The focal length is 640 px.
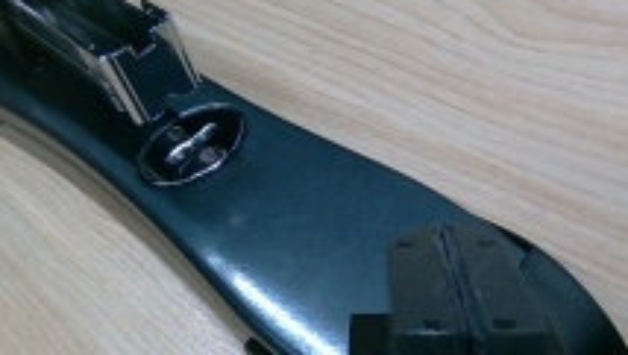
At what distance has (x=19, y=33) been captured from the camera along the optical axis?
0.617 feet

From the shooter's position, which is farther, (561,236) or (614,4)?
(614,4)

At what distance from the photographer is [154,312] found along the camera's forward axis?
149 mm

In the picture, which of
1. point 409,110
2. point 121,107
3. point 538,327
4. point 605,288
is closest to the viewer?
point 538,327

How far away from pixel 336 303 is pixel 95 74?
0.073 meters

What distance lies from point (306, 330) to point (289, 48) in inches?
4.49

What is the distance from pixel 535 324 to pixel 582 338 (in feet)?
0.105

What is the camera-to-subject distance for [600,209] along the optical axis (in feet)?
0.451

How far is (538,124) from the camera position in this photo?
0.160 m

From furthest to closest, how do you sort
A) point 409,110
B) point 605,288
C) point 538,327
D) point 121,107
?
point 409,110 > point 121,107 > point 605,288 > point 538,327

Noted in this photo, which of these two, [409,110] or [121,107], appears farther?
[409,110]

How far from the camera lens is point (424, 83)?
0.182 metres

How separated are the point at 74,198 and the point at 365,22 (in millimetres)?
102

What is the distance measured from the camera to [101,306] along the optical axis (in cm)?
15.4

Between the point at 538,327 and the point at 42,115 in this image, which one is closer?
the point at 538,327

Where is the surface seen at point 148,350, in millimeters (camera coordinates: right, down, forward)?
(-36, 38, 142)

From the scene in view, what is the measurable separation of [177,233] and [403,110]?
70 mm

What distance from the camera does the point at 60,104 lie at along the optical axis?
0.184 m

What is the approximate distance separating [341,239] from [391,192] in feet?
0.050

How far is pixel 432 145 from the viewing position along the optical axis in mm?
164

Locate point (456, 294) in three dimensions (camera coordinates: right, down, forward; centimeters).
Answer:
(1.7, 1.4, 7.5)

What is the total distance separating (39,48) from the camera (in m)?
0.191

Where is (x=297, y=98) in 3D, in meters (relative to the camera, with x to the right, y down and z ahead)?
(-0.004, -0.023, 0.191)
